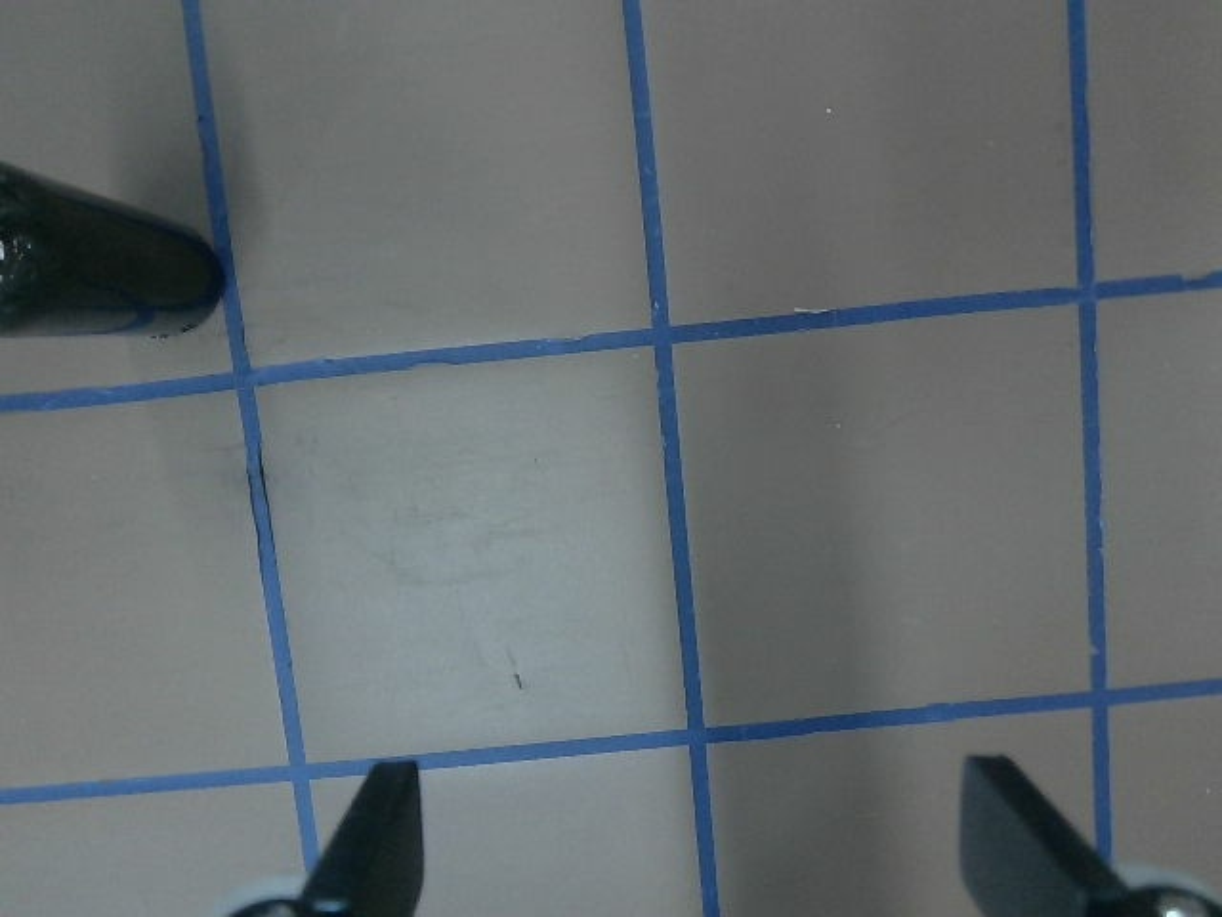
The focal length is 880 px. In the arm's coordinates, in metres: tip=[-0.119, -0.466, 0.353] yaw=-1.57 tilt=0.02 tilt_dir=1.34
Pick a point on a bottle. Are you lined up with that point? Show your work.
Bottle: pixel (90, 266)
Going straight down, the gripper lands at: (647, 498)
Offset right in the image ≈ -0.242 m
Offset up in the image ≈ 0.120 m
Image right, in the arm's axes = (cos(yaw), sin(yaw)) = (cos(-1.57), sin(-1.57)) = (0.001, -1.000)
Image up, in the arm's axes = (-sin(yaw), cos(yaw)) = (1.000, 0.001)
Move = offset right · image right + offset up · image up = -0.242 · (0.001, -1.000) + 0.120 · (1.000, 0.001) = (0.120, 0.242) m
Target = tip + move = (-0.119, -0.466) + (0.120, 0.242) = (0.001, -0.224) m
Distance to move = √(0.120² + 0.242²) = 0.270 m
Lined up (within 0.02 m)? 0.270 ≥ 0.02, so no
